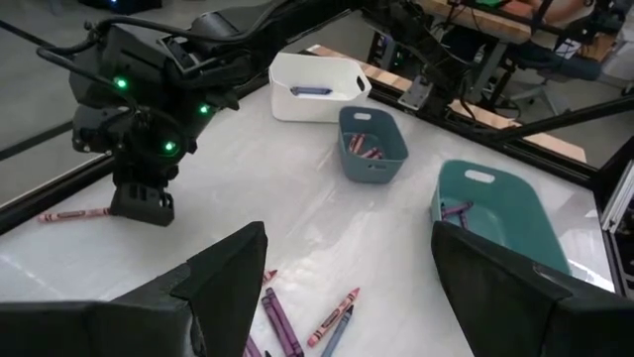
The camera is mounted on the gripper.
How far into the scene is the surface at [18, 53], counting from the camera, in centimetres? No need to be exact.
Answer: ~192 cm
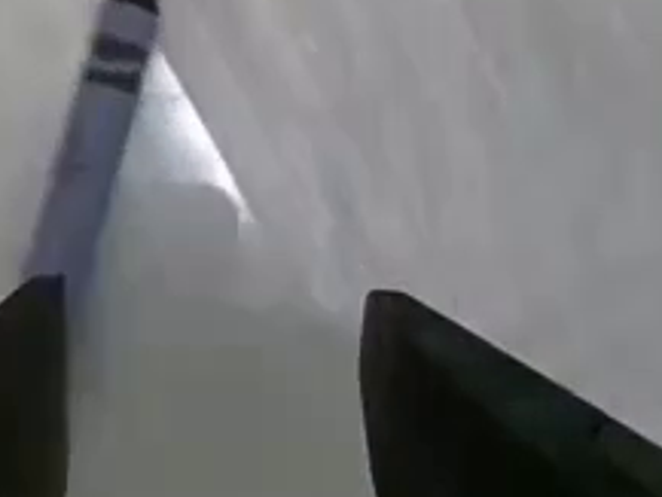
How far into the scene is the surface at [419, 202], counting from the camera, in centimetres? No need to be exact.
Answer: ~15 cm
